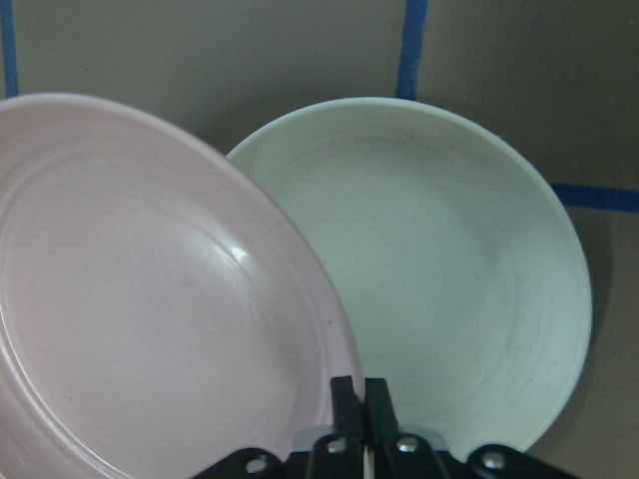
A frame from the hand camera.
### Give me the range from the camera to the spot at pixel [6, 305]. Answer in cm. Round it. Digits only.
20

### Given the spot at pixel [59, 84] and the spot at pixel [609, 411], return the one closer to the camera.
spot at pixel [609, 411]

### If you stretched a string from the spot at pixel [213, 430] straight to the spot at pixel [65, 146], how long would it be, in cm? Round it. Digits only.
12

